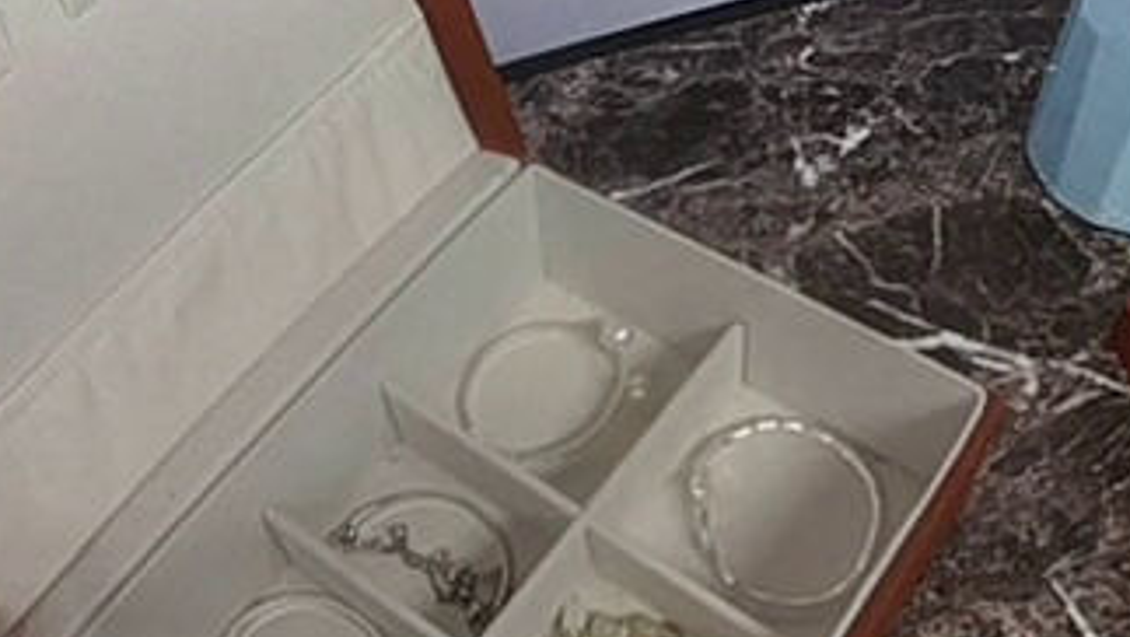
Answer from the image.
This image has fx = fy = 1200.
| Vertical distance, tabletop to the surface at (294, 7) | 138 mm. |
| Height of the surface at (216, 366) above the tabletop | 71 mm. |
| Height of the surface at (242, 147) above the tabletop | 116 mm. |
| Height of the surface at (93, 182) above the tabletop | 137 mm. |
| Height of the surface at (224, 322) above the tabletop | 79 mm. |
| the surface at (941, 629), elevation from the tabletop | 0 mm. |
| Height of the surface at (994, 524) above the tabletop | 0 mm. |
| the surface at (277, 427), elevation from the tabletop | 55 mm. |
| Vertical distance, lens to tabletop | 338 mm. |
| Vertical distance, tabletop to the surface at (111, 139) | 143 mm. |
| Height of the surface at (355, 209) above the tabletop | 76 mm. |
